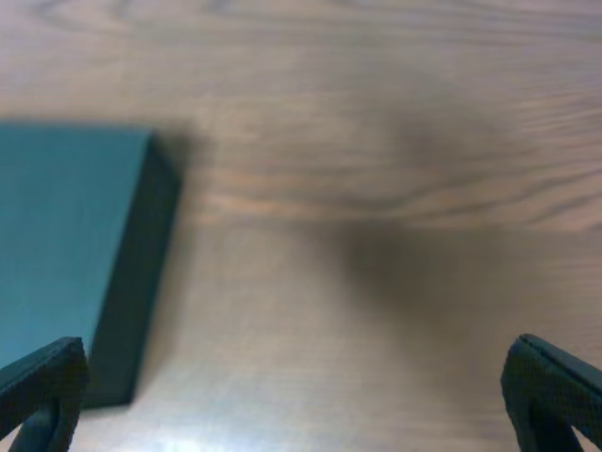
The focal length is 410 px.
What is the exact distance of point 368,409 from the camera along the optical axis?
0.283m

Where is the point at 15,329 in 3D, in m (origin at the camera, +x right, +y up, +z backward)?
(-0.164, -0.060, -0.223)

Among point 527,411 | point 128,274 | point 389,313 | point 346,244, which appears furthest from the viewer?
point 346,244

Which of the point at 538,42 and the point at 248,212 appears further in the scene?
the point at 538,42

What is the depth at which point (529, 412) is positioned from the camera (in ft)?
0.257

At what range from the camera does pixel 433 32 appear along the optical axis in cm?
40.4

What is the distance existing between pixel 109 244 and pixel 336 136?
0.212 meters

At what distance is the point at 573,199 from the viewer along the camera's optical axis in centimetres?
33.8

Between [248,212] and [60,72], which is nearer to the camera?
[248,212]

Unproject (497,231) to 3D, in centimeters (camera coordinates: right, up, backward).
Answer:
(15.4, -0.4, -32.9)

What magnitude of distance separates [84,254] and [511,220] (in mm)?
313

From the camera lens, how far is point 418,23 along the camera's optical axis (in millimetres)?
409

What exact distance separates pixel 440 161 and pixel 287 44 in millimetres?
188

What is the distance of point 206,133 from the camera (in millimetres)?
367

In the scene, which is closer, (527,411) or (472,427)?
(527,411)

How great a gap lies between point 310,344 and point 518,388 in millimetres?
225

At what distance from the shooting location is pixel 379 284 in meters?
0.315

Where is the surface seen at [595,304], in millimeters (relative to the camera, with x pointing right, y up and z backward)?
(214, -57, -308)

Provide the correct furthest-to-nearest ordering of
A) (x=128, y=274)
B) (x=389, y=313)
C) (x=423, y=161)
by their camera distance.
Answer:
(x=423, y=161) → (x=389, y=313) → (x=128, y=274)

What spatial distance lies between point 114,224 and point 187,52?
23.3cm

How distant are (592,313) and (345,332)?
17.9 centimetres

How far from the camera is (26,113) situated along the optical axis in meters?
0.379

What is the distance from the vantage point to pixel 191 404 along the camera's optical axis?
0.284 metres
